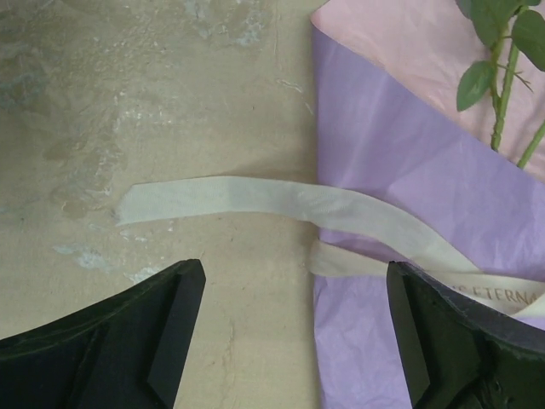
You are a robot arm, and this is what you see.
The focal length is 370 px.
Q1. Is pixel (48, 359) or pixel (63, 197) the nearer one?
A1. pixel (48, 359)

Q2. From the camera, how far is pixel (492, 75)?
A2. 8.8 in.

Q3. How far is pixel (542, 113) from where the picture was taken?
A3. Pixel (542, 113) sits about 9.2 in away.

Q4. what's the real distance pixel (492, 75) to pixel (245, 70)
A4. Approximately 6.3 in.

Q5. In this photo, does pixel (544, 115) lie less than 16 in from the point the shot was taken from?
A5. Yep.

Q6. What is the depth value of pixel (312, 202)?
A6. Roughly 8.6 in.

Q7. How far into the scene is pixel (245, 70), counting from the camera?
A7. 9.0 in from the camera.

